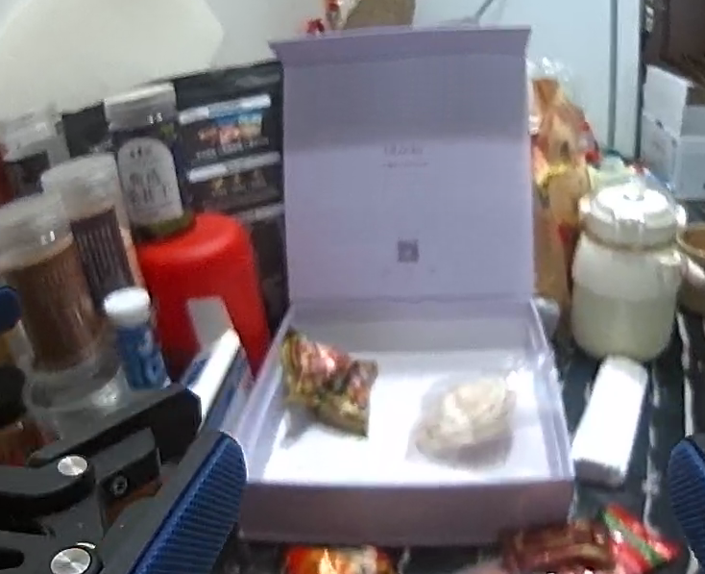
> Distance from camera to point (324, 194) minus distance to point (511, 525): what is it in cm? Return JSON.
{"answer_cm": 18.9}
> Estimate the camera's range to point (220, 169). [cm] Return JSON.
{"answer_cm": 53.1}
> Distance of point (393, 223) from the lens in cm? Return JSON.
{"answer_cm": 52.4}
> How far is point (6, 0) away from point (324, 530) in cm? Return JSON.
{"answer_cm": 53.8}
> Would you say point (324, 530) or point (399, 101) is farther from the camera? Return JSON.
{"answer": "point (399, 101)"}
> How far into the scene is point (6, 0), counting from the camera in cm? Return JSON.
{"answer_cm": 45.0}
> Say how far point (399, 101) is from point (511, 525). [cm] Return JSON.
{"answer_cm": 36.4}
